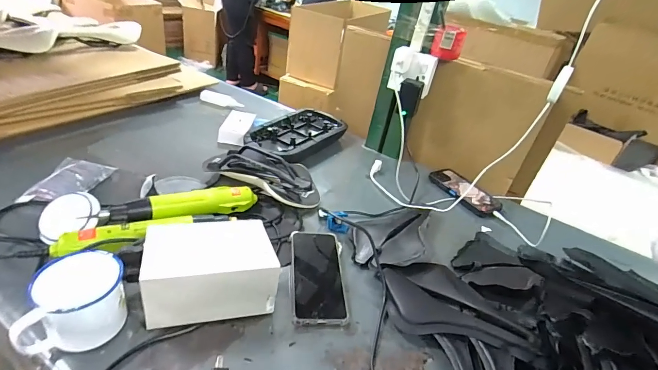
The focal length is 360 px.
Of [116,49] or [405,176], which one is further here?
[116,49]

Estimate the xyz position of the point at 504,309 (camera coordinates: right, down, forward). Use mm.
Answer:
(269, 190, 559)

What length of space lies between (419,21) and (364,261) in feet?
1.718

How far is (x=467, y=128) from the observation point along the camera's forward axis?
0.883m

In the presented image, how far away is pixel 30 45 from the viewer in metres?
0.908

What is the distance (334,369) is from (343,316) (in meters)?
0.073

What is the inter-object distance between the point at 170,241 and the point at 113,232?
0.115 metres

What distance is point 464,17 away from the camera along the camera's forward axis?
7.719ft

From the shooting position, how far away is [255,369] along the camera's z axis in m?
0.434

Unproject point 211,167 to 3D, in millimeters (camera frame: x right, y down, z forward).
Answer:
(-227, -33, 708)

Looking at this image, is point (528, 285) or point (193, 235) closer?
point (193, 235)

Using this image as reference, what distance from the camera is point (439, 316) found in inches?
20.58

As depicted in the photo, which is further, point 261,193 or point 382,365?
point 261,193

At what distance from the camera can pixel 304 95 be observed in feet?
6.860

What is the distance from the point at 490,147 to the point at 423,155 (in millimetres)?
172

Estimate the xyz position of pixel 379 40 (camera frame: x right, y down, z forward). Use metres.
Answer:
(0.121, -0.350, 0.880)

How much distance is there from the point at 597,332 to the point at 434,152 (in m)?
0.580

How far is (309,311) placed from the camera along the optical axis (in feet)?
1.643

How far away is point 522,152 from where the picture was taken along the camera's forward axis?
848mm

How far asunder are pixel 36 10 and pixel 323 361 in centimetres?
141.5

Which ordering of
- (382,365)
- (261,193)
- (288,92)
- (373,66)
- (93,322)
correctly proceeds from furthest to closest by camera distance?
(288,92), (373,66), (261,193), (382,365), (93,322)

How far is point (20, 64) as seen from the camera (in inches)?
33.67

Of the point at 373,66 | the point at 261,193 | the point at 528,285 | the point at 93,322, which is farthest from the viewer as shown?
the point at 373,66
